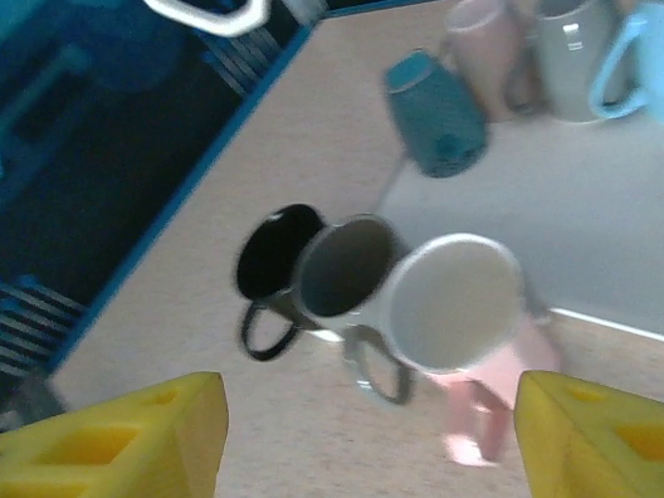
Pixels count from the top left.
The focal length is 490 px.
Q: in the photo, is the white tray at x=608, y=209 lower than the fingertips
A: No.
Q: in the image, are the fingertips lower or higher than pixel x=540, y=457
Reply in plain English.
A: The fingertips are higher in the image.
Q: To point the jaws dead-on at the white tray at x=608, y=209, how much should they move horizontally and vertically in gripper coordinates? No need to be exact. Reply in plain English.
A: Move 7 in right and 4 in down.
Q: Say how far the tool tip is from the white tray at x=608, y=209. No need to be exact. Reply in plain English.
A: Something like 13 in.
